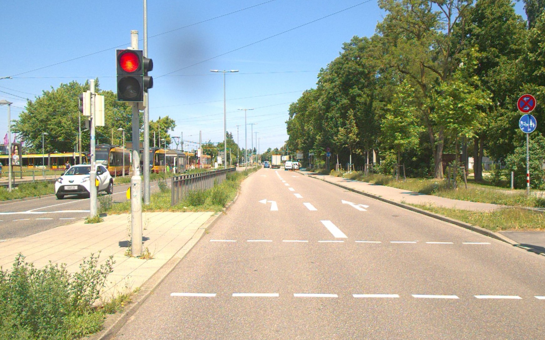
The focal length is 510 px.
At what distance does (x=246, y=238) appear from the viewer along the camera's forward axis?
403 inches

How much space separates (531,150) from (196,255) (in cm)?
2343

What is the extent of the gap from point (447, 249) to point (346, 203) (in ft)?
32.0

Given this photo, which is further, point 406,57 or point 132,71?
point 406,57

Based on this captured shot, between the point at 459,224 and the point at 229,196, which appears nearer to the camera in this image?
the point at 459,224

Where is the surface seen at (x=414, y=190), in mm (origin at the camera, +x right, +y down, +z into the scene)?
(7008, 981, 24907)

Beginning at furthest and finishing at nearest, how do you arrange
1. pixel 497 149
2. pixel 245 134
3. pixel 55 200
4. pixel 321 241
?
pixel 245 134 > pixel 497 149 > pixel 55 200 > pixel 321 241

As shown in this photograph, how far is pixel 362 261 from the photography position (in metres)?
7.70

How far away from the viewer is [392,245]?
9.40m

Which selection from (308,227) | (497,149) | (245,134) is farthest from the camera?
(245,134)

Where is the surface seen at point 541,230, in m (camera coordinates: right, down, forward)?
(5.73, 1.23, 10.69)

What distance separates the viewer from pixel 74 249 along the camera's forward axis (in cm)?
827

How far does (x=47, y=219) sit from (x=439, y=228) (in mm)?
10698

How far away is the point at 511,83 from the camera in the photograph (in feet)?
111

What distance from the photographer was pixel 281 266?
7.57m

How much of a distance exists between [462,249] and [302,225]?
162 inches

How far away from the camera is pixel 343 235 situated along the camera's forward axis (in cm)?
1048

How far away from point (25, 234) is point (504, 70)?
32142 mm

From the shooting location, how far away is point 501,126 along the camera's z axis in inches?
1232

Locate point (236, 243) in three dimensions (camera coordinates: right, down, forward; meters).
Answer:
(-0.68, 1.31, 9.51)

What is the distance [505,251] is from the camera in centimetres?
882

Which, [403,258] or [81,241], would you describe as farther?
[81,241]

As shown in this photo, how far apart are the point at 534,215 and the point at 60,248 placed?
10030 millimetres
